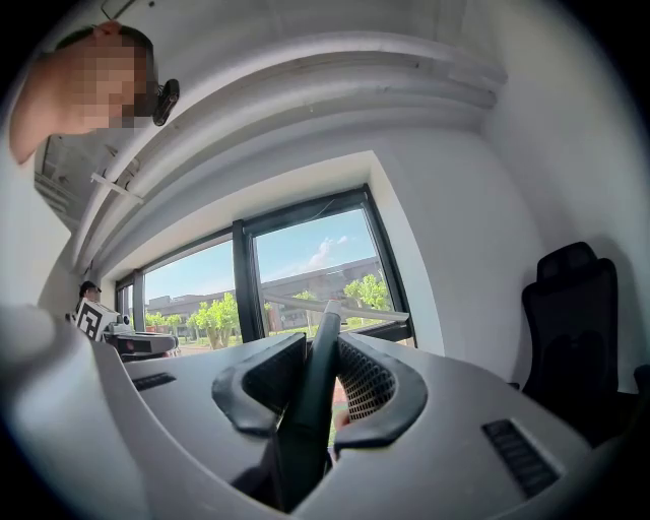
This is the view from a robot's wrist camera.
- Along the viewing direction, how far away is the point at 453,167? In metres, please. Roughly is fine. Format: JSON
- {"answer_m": 0.61}
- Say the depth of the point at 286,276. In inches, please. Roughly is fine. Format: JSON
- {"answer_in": 38}
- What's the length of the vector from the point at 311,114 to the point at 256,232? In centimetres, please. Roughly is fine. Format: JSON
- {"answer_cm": 78}
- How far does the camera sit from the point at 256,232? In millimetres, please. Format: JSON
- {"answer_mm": 979}
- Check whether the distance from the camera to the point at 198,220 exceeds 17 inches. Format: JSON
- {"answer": true}
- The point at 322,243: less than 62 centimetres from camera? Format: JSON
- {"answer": false}
